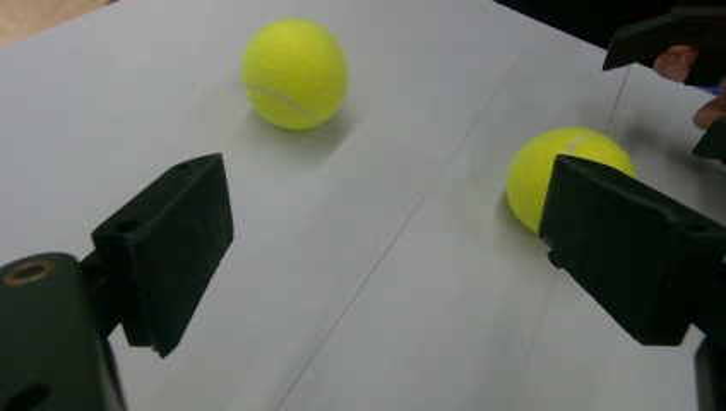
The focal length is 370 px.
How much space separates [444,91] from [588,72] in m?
0.157

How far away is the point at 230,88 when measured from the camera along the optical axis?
0.270 meters

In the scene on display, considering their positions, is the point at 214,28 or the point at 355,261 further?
the point at 214,28

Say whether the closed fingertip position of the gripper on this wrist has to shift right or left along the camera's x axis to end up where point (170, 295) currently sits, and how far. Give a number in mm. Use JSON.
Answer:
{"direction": "left", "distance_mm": 41}

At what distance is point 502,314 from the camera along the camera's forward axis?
205 millimetres

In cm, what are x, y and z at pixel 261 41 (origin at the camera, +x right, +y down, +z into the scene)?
(-5.8, -9.3, 20.9)

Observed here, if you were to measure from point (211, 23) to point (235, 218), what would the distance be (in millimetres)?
194

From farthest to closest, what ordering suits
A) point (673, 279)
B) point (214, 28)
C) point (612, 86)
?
1. point (612, 86)
2. point (214, 28)
3. point (673, 279)

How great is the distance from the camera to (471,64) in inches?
13.04

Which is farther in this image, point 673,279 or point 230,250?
point 230,250

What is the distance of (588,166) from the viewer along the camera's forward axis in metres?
0.084

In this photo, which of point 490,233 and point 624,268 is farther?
point 490,233

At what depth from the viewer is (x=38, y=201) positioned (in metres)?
0.200

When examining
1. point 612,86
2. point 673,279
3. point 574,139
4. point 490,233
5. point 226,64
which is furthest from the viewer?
point 612,86

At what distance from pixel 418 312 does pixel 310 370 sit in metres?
0.063

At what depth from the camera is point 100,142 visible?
0.744 feet

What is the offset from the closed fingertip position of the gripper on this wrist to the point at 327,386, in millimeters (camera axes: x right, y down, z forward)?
(-21, 89, 64)

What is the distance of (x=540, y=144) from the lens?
0.209 m

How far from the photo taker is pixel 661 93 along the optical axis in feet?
1.145

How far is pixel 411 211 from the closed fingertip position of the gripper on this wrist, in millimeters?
130

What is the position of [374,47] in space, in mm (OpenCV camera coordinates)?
(10, -139, 325)

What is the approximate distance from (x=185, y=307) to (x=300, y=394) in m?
0.113

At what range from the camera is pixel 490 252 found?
0.226 meters

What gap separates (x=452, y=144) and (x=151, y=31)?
25.1 cm

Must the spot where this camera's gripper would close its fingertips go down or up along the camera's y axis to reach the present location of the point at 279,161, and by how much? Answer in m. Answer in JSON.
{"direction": "up", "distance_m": 0.024}

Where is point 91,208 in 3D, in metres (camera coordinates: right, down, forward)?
(-0.149, 0.001, 0.203)

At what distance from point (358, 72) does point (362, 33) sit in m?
0.056
